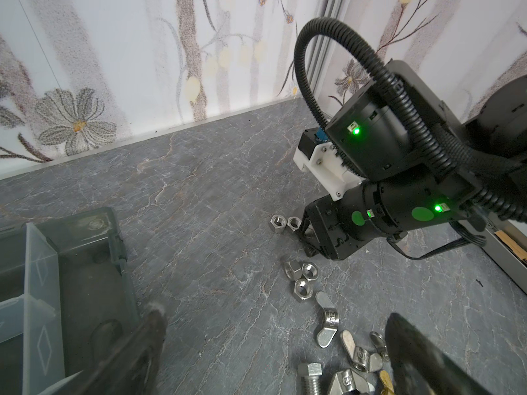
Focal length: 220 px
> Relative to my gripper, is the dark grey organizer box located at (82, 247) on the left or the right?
left
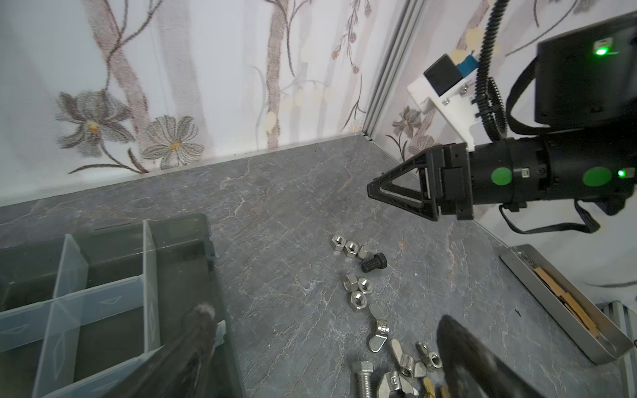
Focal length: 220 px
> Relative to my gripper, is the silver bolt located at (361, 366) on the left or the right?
right
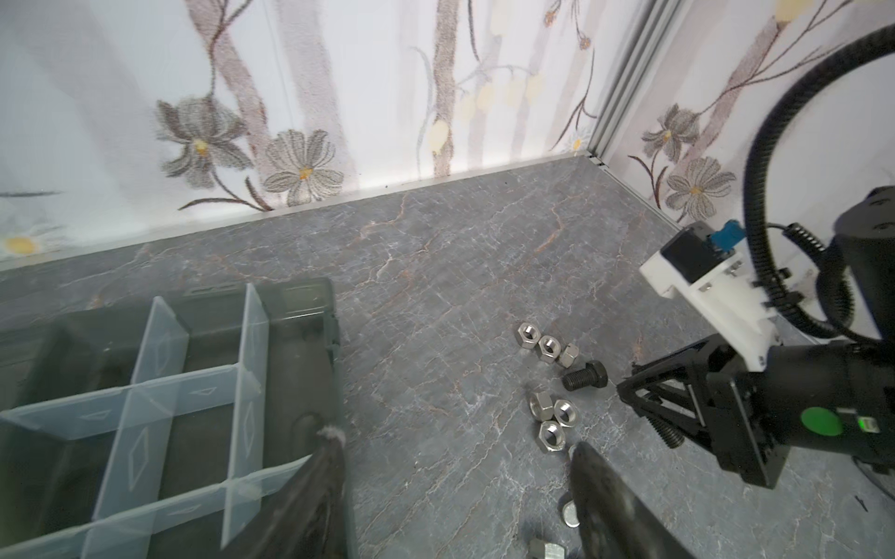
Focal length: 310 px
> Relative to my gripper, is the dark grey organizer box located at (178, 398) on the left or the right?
left
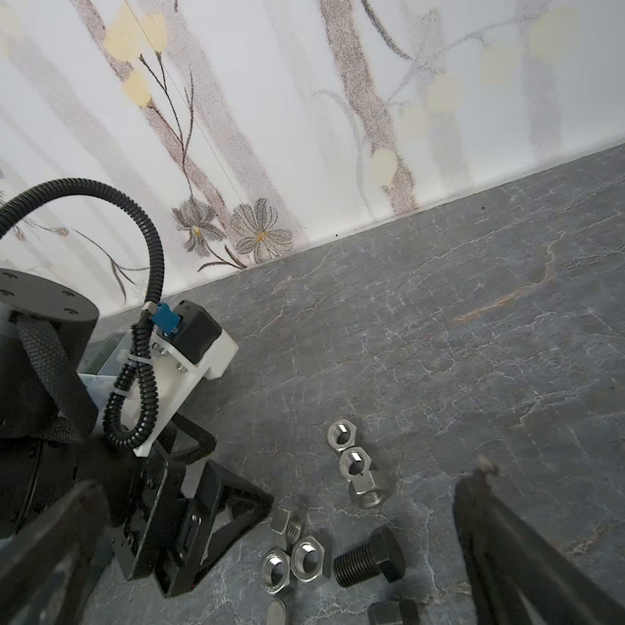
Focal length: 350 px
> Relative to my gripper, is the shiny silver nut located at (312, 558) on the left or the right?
right
